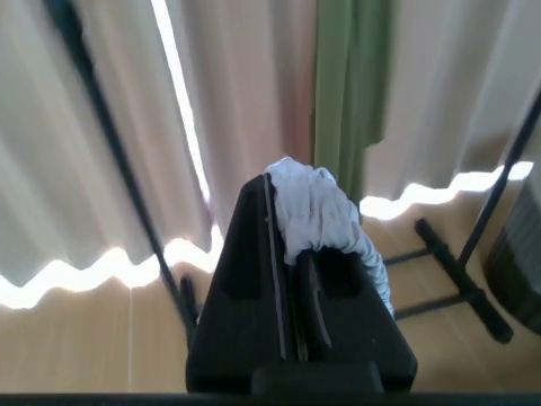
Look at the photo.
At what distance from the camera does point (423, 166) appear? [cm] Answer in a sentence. The camera sees point (423, 166) at a depth of 99.3 cm.
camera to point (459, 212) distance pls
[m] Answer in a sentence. Looking through the camera, point (459, 212) is about 1.118 m away.
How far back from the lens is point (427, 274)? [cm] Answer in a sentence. The range from the camera to point (427, 274) is 99.5 cm.
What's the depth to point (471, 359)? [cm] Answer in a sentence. The range from the camera to point (471, 359) is 85.4 cm.
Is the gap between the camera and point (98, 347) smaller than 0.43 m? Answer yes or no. No.
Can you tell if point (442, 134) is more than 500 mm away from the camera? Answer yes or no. Yes.
